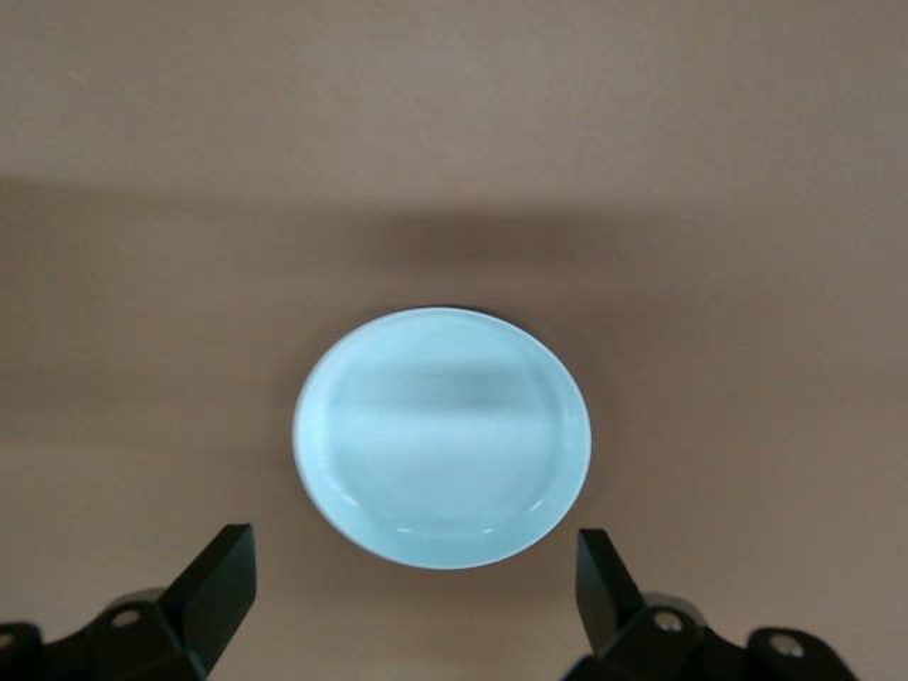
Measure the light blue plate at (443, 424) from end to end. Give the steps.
Physical size ≈ 18.0 cm
Edge pixels: (294, 438), (589, 438)
Size in pixels = 589 - 294 = 295 px
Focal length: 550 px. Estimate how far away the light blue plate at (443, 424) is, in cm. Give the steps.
Distance = focal length × physical size / size in pixels = 550 × 18.0 / 295 = 33.6 cm
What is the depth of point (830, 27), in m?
0.272
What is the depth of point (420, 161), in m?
0.299
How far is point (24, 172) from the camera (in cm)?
30.8
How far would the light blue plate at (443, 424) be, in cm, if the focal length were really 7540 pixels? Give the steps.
Distance = focal length × physical size / size in pixels = 7540 × 18.0 / 295 = 460.1 cm
